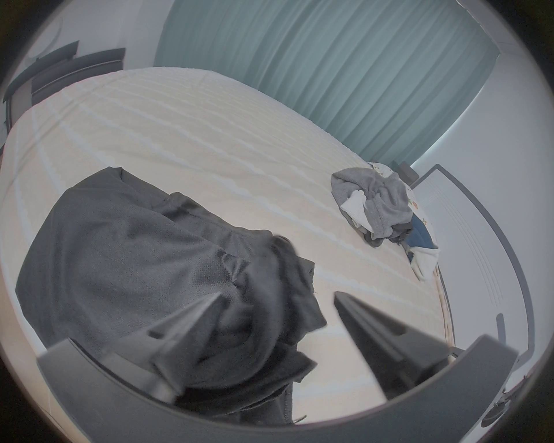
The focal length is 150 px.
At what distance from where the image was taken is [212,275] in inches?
5.04

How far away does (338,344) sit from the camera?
153 mm

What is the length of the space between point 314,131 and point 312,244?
804 millimetres

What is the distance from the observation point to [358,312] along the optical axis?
0.067 metres

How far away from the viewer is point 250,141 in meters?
0.330

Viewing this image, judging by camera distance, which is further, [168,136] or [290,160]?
[290,160]

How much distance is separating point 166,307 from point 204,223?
0.291 ft

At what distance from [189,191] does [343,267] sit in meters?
0.263

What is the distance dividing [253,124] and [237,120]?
0.053 meters

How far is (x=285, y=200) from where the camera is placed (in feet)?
0.855

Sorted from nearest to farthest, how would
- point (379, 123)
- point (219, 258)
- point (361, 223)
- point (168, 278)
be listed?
point (168, 278) < point (219, 258) < point (361, 223) < point (379, 123)

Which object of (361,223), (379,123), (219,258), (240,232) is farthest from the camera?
(379,123)

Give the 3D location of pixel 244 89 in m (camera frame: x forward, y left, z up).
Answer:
(0.739, 0.201, 0.825)

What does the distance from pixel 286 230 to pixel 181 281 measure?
15.3 cm

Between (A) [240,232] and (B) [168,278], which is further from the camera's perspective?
(A) [240,232]

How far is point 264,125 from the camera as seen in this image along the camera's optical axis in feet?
1.466

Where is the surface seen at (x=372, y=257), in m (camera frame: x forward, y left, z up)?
(0.301, -0.218, -0.082)

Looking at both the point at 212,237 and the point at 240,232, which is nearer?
the point at 212,237

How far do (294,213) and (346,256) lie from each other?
0.410ft

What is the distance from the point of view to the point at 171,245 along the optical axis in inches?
4.81

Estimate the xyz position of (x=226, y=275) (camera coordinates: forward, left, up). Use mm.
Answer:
(135, 48, -52)

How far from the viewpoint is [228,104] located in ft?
1.435

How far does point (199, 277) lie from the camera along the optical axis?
120 millimetres
